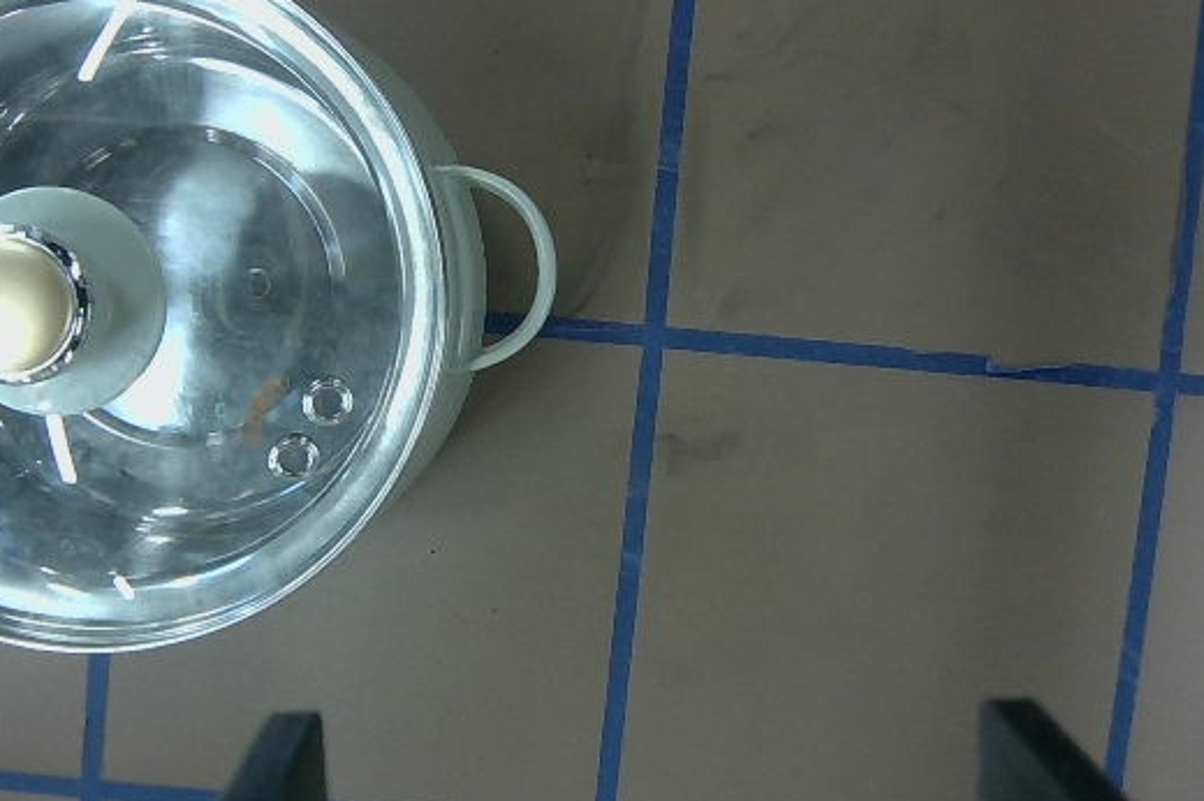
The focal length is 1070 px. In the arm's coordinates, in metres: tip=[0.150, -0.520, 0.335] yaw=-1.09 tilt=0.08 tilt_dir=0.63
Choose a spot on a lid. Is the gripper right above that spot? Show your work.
Lid: at (133, 283)
Going straight down, the gripper lands at: (601, 446)
Error right in the image ≈ -0.142 m
Error up in the image ≈ 0.073 m
Image right, in the arm's axes = (cos(yaw), sin(yaw)) = (cos(-1.09), sin(-1.09)) = (0.462, -0.887)
Image up, in the arm's axes = (-sin(yaw), cos(yaw)) = (0.887, 0.462)
Move = error right × image right + error up × image up = -0.142 × (0.462, -0.887) + 0.073 × (0.887, 0.462) = (-0.001, 0.160) m
Goal = tip + move = (0.150, -0.520) + (-0.001, 0.160) = (0.149, -0.360) m
Length of the move = √((-0.001)² + 0.160²) = 0.160 m
Lined up (within 0.02 m)? 0.160 ≥ 0.02, so no
